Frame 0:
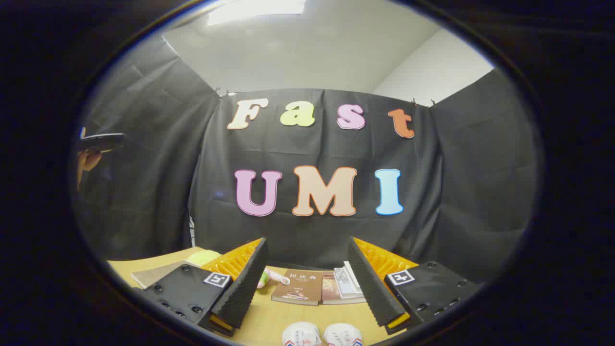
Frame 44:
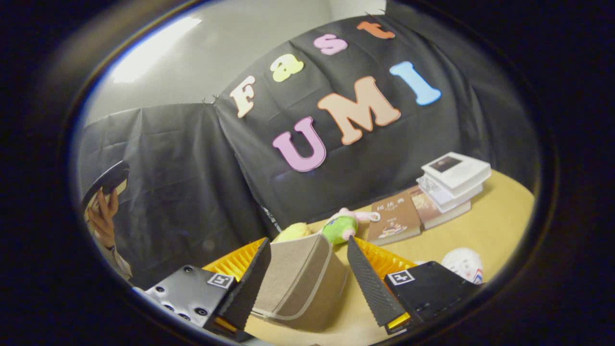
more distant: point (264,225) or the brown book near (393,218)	point (264,225)
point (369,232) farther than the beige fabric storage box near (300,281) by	0.25 m
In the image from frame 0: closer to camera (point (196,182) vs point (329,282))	point (329,282)
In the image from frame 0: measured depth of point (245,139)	1.04 m
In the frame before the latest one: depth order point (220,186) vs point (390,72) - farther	point (390,72)
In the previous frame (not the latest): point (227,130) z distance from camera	1.07 m
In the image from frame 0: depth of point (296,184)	0.93 m
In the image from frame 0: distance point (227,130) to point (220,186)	0.51 m
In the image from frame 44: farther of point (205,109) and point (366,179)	point (205,109)
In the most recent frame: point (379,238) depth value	0.40 m
